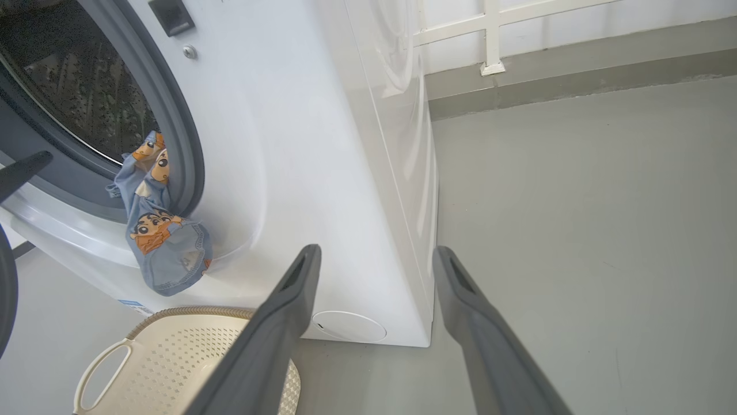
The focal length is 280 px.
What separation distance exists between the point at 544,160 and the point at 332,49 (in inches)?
24.66

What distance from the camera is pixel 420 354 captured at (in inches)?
16.39

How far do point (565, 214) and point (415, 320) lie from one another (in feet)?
1.217

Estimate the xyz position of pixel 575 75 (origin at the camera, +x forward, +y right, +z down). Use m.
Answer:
(0.717, 0.542, -0.344)

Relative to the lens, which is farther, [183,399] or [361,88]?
[183,399]

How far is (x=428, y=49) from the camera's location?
2.896 ft

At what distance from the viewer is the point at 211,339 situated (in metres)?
0.476

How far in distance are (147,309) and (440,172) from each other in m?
0.686

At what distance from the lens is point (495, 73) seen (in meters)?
0.833

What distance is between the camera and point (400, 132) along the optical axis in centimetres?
29.2

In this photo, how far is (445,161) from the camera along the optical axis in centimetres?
72.8

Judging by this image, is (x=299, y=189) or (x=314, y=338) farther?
(x=314, y=338)

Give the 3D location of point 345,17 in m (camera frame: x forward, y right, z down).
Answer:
(0.168, -0.015, -0.115)

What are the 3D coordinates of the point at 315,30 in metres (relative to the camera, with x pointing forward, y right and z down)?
(0.140, -0.027, -0.089)

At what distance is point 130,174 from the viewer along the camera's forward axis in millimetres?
274

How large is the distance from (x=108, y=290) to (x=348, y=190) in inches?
21.80

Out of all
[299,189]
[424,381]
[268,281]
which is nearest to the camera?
[299,189]

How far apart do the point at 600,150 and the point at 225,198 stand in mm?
728

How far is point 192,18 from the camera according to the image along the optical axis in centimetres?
15.8

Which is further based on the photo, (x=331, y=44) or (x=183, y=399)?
(x=183, y=399)

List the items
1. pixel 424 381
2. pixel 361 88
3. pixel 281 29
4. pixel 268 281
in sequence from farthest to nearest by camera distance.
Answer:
pixel 424 381 → pixel 268 281 → pixel 361 88 → pixel 281 29

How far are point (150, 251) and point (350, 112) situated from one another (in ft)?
0.749

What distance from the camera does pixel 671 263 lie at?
39.5 cm
